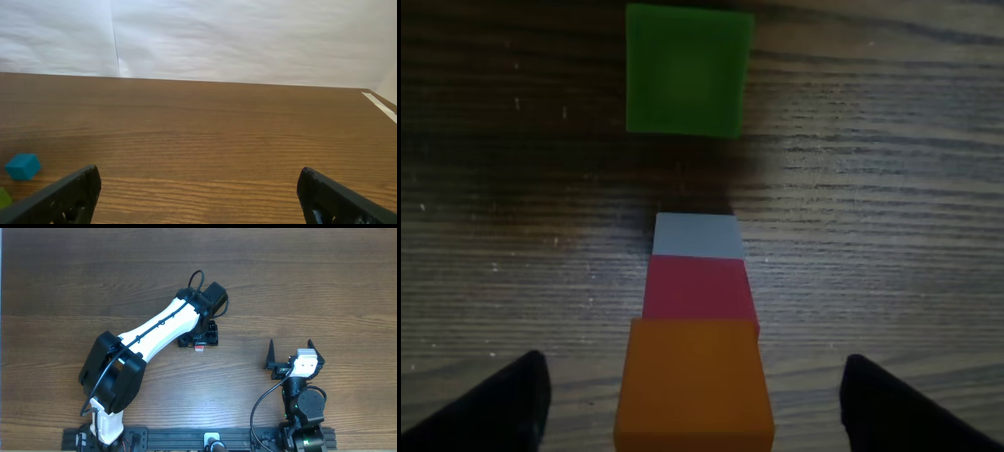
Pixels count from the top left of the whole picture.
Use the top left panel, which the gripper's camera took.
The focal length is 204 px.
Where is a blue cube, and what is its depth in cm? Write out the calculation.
Pixel: (23, 166)
Edge pixels: (23, 152), (23, 179)
Apparent size = 179 - 152 = 27 px
Physical size ~ 3.9 cm
Distance from the camera = focal length * physical size / apparent size = 204 * 3.9 / 27 = 29.5 cm
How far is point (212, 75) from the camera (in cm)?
63.3
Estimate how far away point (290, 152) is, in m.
0.379
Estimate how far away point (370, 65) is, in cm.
62.5
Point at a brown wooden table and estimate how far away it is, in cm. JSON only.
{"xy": [217, 125], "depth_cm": 44.4}
